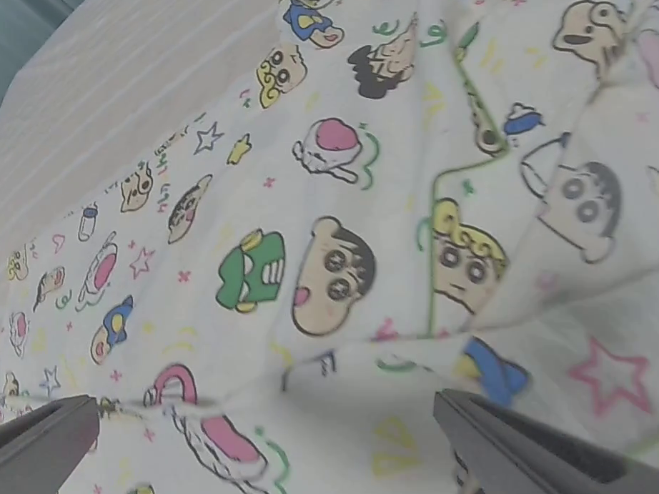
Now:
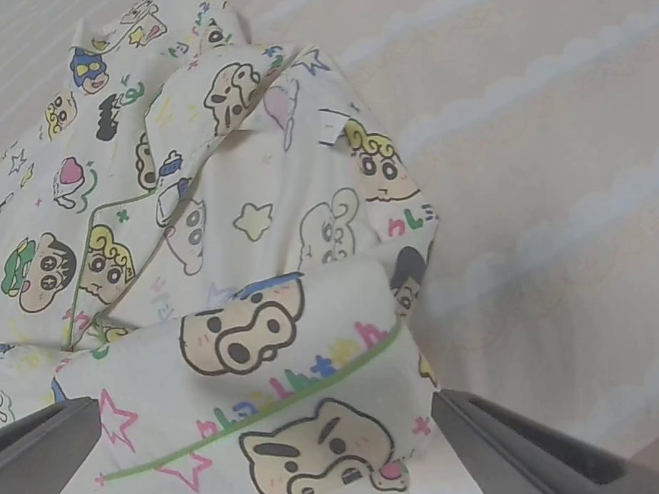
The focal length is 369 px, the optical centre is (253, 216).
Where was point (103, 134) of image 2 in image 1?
[369, 90]
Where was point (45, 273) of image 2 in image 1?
[332, 275]
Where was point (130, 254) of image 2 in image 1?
[494, 241]
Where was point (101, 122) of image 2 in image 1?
[360, 77]
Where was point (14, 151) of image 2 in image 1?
[201, 125]
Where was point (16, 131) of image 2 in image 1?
[191, 105]
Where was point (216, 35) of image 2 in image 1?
out of view
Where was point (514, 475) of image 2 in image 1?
on the gripper
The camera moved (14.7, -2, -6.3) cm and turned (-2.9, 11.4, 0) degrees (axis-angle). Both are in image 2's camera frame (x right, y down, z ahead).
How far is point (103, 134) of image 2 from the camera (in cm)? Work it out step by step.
Match in image 1: (369, 90)
Lens distortion: too large to triangulate
Estimated depth ≈ 28.0 cm
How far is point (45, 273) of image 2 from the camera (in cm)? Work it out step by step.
Match in image 1: (332, 275)
Lens distortion: too large to triangulate
Estimated depth ≈ 23.5 cm
